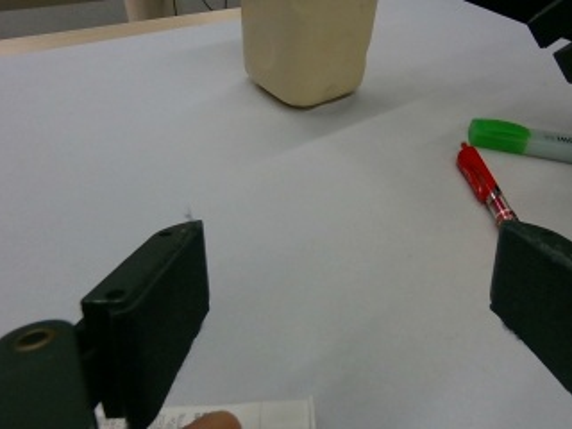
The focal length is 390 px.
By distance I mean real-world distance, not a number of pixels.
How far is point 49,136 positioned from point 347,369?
0.246 metres

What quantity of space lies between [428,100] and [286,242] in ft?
0.697

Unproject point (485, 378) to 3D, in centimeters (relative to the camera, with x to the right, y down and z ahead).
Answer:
(8.6, 7.1, 16.0)

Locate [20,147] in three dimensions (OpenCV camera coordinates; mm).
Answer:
(-171, -43, 266)

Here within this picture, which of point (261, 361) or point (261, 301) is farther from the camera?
point (261, 301)

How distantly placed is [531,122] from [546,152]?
0.200ft

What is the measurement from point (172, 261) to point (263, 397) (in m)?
0.100

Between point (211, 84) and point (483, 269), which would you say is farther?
point (211, 84)

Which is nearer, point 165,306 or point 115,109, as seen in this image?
point 165,306

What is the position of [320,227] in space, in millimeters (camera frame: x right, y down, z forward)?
(20, 8, 222)

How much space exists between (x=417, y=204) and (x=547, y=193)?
0.098m

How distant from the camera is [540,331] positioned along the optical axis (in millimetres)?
78

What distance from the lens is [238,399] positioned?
0.154 metres

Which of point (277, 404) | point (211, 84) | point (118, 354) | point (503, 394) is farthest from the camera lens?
point (211, 84)

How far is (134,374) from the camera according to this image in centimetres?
6.7

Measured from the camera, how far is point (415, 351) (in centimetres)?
16.9

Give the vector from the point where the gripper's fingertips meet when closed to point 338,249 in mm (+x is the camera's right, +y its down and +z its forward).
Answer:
(9, 11, 98)

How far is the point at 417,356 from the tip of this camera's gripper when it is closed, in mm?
87

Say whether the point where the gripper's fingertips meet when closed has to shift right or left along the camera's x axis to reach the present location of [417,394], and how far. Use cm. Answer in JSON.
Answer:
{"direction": "right", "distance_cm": 3.5}

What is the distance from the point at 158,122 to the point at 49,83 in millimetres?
109

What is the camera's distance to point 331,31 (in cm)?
26.7

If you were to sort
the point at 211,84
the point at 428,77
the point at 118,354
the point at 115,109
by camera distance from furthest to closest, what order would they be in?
the point at 428,77
the point at 211,84
the point at 115,109
the point at 118,354

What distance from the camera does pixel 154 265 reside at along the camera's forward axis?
0.248 ft

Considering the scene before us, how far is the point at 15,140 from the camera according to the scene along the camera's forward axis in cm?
27.1

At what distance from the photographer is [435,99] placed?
34.2cm

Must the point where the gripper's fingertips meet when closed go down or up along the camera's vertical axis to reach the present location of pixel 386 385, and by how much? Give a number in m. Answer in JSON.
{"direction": "down", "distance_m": 0.064}

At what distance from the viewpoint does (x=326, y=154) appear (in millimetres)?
273
